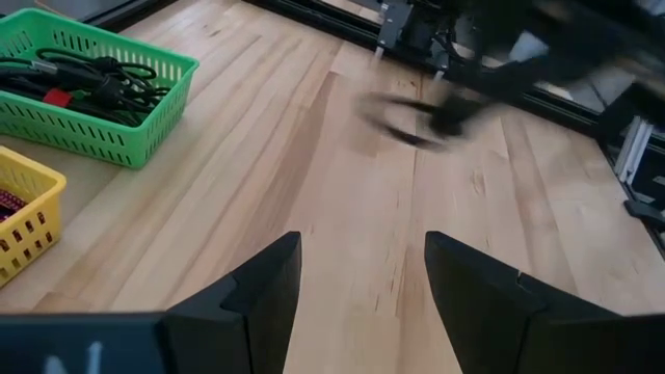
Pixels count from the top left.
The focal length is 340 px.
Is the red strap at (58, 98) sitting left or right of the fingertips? left
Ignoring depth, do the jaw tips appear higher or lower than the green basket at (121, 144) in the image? lower
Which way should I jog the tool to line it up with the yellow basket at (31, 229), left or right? left
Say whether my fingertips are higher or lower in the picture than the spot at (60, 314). higher
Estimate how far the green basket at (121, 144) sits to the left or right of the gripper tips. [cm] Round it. 17 cm to the left
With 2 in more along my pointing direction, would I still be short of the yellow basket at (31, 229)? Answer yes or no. yes
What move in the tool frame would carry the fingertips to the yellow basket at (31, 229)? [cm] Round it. 19 cm to the left, 3 cm down and 8 cm forward
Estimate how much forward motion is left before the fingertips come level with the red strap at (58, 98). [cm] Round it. ~16 cm
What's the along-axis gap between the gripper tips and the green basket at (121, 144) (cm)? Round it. ~15 cm
